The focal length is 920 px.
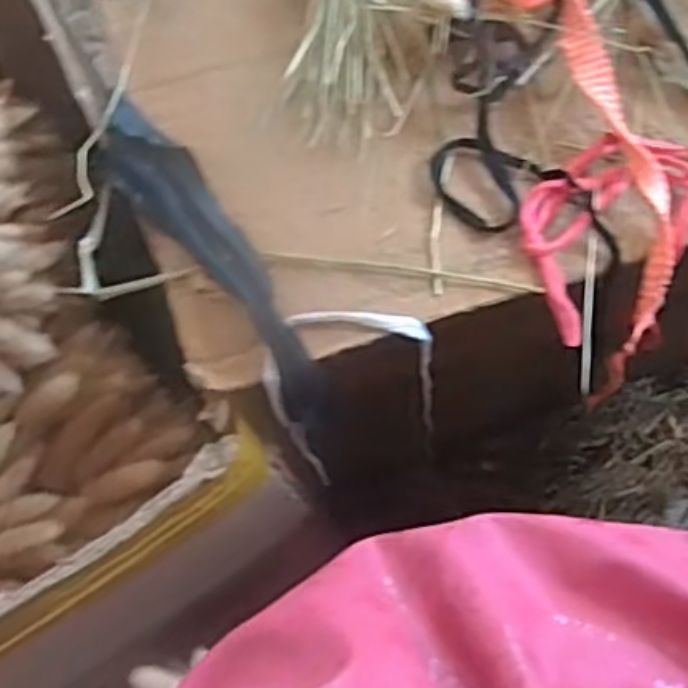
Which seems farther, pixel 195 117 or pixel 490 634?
pixel 195 117

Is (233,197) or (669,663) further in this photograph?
(233,197)

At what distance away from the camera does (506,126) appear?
456 millimetres

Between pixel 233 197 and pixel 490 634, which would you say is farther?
pixel 233 197

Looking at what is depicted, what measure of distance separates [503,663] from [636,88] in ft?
1.06

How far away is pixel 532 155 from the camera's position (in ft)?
1.48

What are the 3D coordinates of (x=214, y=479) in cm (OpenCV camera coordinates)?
(-5.6, 6.0, 43.6)

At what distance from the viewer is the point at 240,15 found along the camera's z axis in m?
0.50

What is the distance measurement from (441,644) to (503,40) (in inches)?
12.73

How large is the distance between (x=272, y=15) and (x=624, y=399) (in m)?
0.60

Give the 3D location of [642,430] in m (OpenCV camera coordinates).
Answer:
(0.311, 0.090, 0.928)

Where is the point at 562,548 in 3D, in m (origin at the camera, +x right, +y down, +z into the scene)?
(0.068, 0.063, 0.281)

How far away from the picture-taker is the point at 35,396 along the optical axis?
491mm

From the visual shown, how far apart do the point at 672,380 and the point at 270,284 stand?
0.62 metres

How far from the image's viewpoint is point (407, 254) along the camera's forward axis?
17.39 inches

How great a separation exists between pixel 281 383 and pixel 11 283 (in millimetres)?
141

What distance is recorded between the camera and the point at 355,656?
0.24 m

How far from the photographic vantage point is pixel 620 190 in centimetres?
43.5

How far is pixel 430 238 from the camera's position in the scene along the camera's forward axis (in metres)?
0.44

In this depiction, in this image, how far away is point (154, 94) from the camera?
1.606 feet

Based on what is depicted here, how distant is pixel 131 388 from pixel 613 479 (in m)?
0.57
